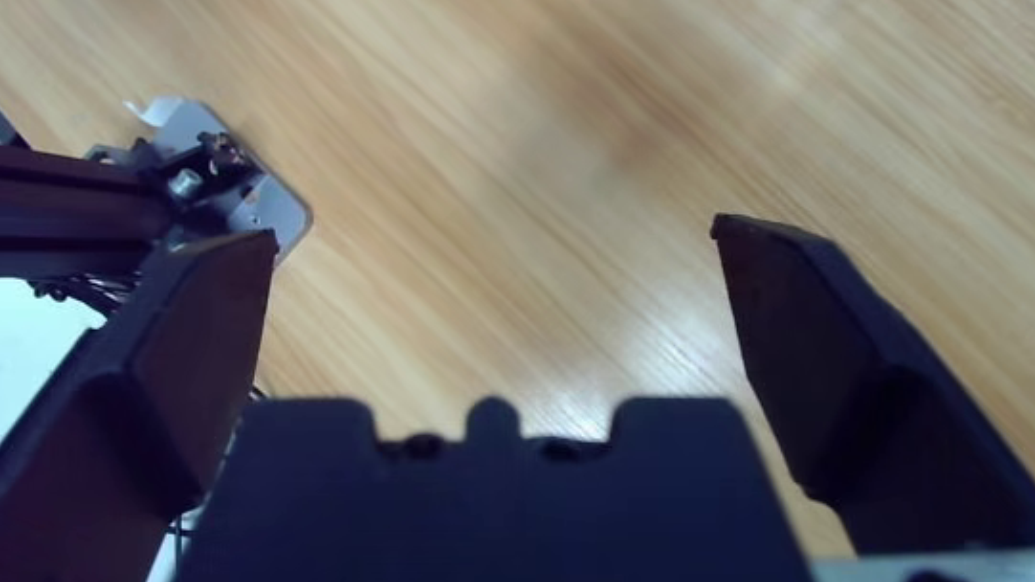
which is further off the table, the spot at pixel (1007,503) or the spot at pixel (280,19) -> It's the spot at pixel (1007,503).
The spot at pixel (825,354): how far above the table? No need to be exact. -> Its height is 215 mm.
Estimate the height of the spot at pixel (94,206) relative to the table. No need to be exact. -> It's 92 mm up.
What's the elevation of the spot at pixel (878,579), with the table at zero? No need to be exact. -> Its height is 256 mm.
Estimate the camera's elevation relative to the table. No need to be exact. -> It's 309 mm up.
